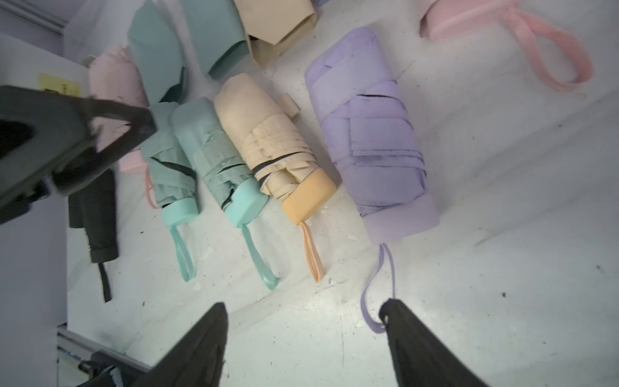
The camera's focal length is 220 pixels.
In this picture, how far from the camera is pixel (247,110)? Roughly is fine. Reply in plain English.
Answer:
Close to 21 centimetres.
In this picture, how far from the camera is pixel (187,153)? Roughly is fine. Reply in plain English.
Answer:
Close to 25 centimetres.
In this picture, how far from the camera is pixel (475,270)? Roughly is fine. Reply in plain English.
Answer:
Close to 16 centimetres.
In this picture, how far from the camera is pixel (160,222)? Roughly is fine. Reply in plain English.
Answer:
Close to 35 centimetres.
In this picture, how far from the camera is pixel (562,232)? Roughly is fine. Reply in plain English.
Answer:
Close to 14 centimetres.
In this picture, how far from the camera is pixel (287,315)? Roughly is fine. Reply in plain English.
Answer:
Close to 23 centimetres.
